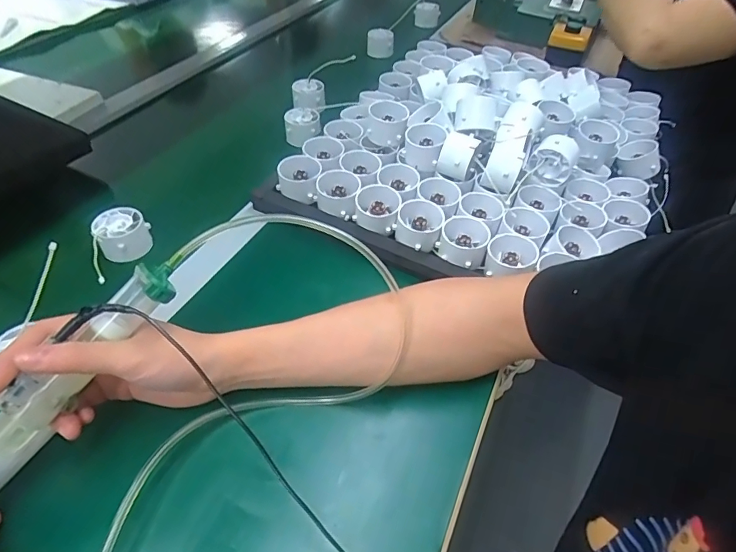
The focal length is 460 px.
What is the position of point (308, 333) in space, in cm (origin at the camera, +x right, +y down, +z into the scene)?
(-4.7, 4.6, 36.8)

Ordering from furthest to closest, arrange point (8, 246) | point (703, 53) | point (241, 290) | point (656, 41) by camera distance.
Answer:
point (703, 53)
point (656, 41)
point (8, 246)
point (241, 290)

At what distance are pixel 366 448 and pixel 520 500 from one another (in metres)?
0.296

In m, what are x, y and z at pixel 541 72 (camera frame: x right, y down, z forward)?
(0.249, -0.292, 0.659)

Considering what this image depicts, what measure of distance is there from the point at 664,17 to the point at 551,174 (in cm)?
33.3

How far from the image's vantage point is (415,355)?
373 mm

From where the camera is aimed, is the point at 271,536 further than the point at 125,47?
No

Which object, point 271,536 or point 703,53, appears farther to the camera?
point 703,53

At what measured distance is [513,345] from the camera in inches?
14.64

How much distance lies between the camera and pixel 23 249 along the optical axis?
59.5cm

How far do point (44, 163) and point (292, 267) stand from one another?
371 mm

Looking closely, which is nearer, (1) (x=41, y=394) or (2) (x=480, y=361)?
(1) (x=41, y=394)

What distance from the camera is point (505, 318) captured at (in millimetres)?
360

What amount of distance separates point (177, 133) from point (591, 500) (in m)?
1.568

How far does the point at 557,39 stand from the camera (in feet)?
2.658

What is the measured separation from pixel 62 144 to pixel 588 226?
63.6cm

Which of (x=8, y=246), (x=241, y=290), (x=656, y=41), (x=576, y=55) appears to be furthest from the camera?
(x=576, y=55)

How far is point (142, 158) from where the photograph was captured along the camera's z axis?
1544mm

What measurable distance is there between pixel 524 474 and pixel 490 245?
0.965 feet

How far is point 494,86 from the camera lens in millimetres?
635

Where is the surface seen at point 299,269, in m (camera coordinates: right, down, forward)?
(-0.068, -0.006, 0.463)

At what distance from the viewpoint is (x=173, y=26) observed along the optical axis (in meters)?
1.539

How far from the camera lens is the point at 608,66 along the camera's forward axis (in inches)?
35.26
